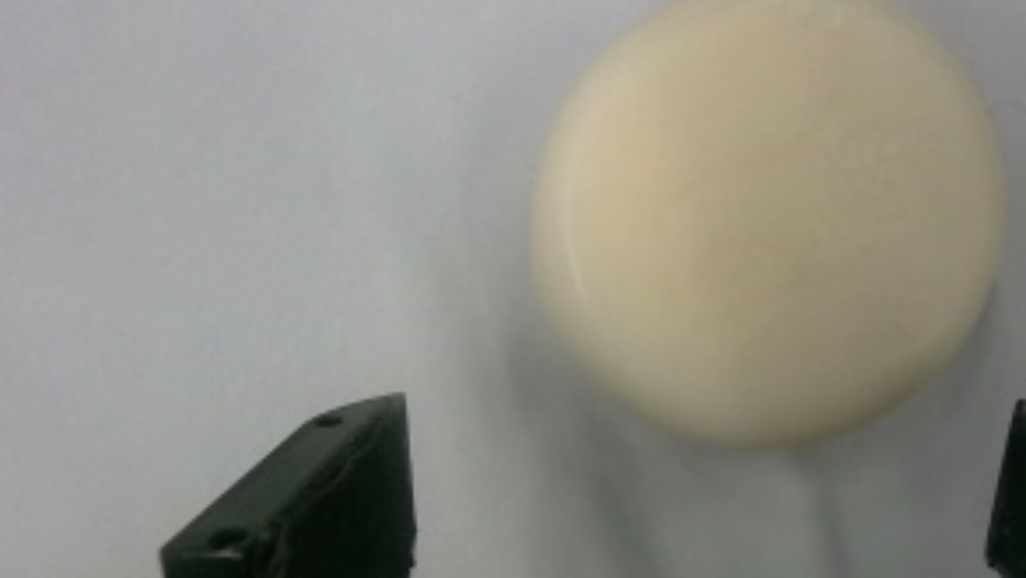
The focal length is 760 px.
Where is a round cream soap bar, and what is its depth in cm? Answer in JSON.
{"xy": [768, 204], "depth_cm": 9.7}
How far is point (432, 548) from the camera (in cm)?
14.1
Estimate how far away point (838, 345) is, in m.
0.102
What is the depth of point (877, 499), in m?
0.144
